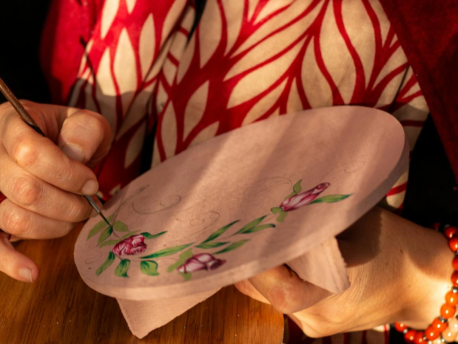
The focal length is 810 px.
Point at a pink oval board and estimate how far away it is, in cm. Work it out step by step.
Location: (242, 202)
Endpoints: (80, 271), (402, 135)
Apparent span = √((402 - 80)² + (271 - 135)²) = 350 px
Physical span ≈ 17.9 cm
Distance = focal length · physical span / apparent span = 810 · 17.9 / 350 = 41.4 cm
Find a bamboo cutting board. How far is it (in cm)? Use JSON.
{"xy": [29, 340], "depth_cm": 43.0}
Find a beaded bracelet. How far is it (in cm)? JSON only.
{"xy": [455, 295], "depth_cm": 47.5}
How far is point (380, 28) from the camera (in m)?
0.478
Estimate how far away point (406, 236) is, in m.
0.479
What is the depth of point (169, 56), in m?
0.553
